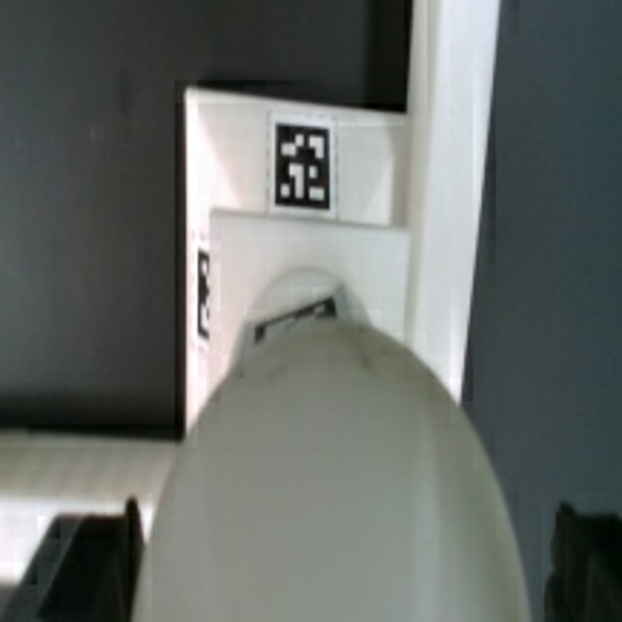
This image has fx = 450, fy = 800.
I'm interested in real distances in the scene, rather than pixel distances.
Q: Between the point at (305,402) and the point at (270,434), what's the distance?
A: 6 mm
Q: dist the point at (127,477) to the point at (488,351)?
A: 158 mm
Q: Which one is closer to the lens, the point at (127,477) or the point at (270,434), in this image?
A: the point at (270,434)
